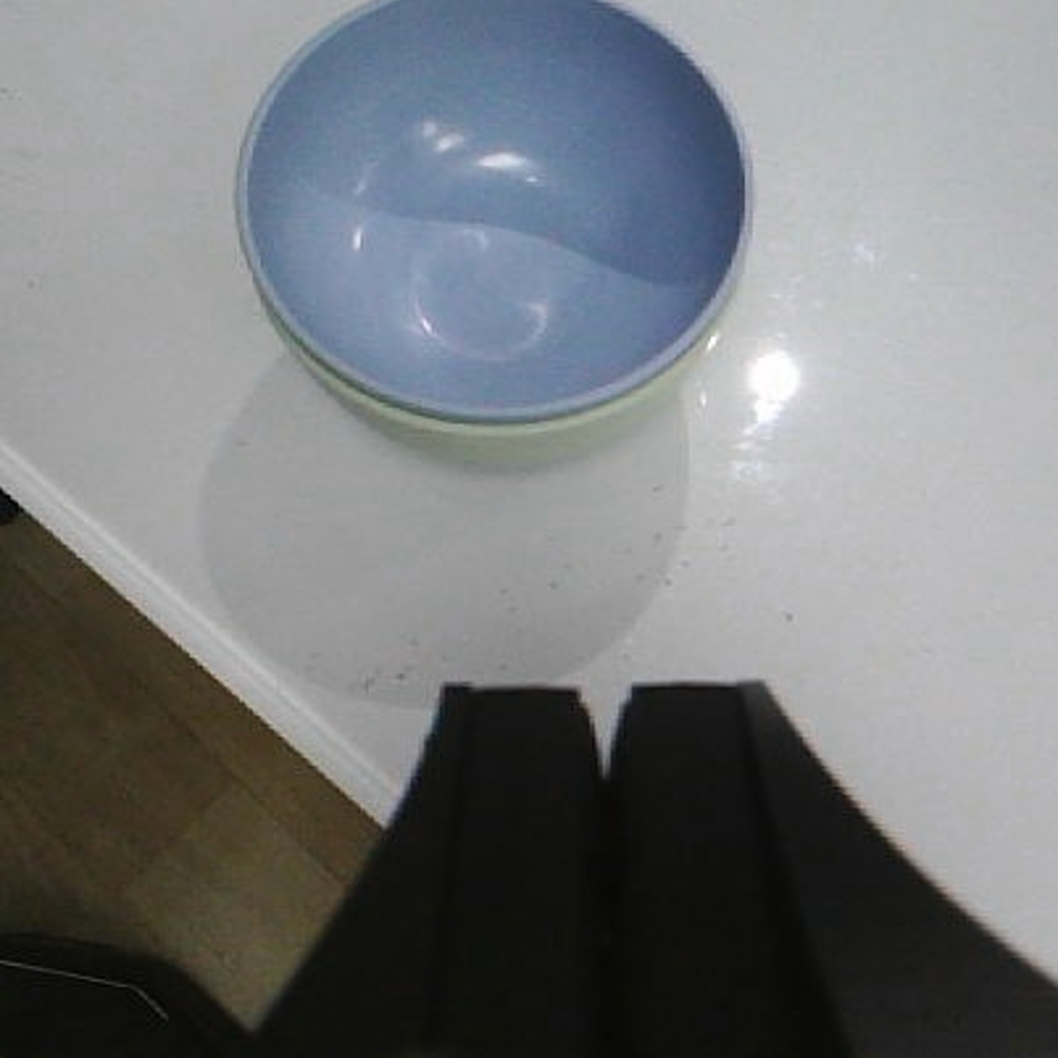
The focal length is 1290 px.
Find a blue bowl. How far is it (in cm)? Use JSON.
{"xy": [493, 175], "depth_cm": 40.1}
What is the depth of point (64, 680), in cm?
113.4
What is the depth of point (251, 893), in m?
1.049
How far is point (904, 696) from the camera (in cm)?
35.1
